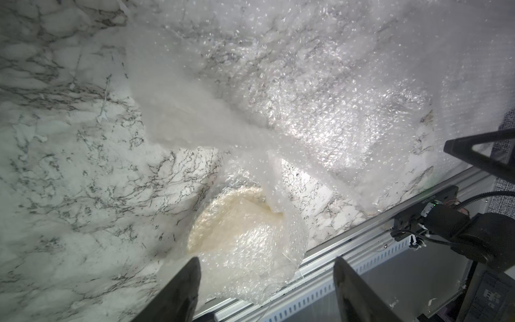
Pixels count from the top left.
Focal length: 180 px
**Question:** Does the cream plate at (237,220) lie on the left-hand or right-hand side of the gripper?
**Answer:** left

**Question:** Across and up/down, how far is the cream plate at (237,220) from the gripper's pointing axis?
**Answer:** left 3.2 centimeters, down 7.0 centimeters

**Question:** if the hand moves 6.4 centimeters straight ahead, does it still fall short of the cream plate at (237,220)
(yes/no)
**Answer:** yes

